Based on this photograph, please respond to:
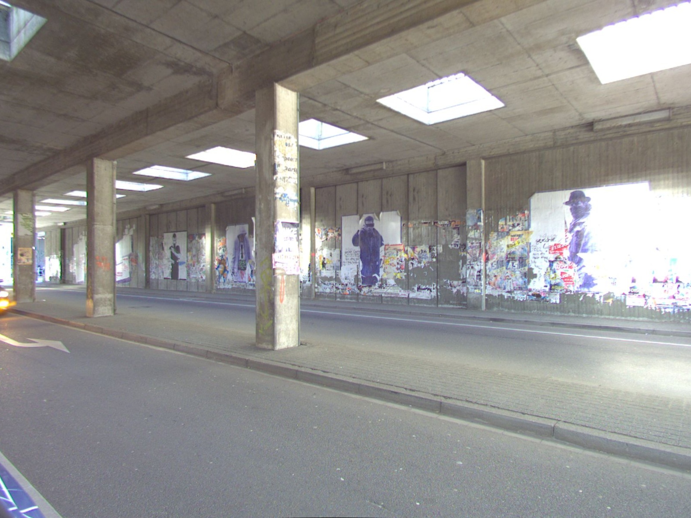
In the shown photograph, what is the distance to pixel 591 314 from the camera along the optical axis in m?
11.3

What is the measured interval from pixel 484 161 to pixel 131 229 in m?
23.8

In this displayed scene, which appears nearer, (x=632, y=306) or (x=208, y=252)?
(x=632, y=306)

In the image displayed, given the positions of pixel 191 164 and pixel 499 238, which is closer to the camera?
pixel 499 238

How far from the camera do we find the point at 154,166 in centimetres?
1472

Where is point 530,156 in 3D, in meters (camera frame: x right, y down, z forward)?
(5.21, -2.81, 12.28)

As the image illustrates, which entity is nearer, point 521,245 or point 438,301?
point 521,245

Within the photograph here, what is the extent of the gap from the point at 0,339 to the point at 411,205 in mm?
11634

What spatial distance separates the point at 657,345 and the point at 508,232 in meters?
5.29

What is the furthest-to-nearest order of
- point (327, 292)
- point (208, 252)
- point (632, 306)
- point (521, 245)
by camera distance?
point (208, 252) > point (327, 292) > point (521, 245) > point (632, 306)

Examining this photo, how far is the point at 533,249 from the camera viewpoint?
1223 centimetres

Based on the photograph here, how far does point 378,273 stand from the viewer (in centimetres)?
1560

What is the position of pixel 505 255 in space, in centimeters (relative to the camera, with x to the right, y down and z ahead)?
(467, -9, 1270)

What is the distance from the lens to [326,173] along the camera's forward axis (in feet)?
54.8

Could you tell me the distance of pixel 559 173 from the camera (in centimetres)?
1184

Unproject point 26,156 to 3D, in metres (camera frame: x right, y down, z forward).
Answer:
(-9.94, -3.11, 13.17)

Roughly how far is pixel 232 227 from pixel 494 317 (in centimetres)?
1373

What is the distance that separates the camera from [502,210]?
41.9 feet

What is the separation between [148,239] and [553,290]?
2318 cm

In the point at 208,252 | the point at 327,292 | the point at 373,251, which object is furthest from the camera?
the point at 208,252

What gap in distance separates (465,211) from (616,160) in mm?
4111

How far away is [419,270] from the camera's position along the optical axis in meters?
14.5

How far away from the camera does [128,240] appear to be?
28.3m
